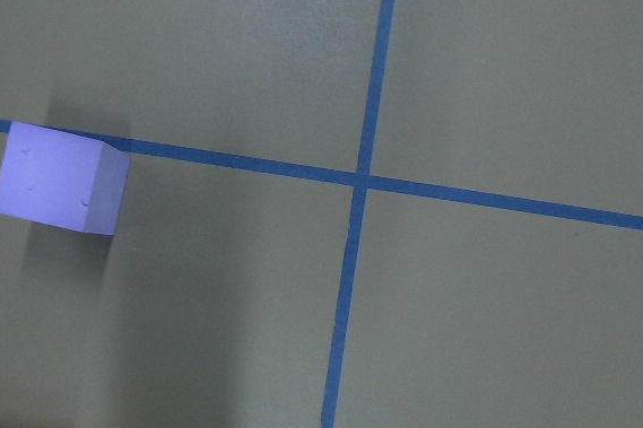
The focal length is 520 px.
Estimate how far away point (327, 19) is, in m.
0.398
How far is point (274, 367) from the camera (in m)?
0.386
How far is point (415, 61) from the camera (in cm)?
39.6
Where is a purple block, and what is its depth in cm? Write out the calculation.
Pixel: (61, 180)
Opposite edges: (2, 165), (122, 193)
Size in the image = √((122 - 2)² + (193 - 165)²) = 123 px
True size ≈ 8.0 cm
Depth = focal length · true size / size in the image = 520 · 8.0 / 123 = 33.8 cm
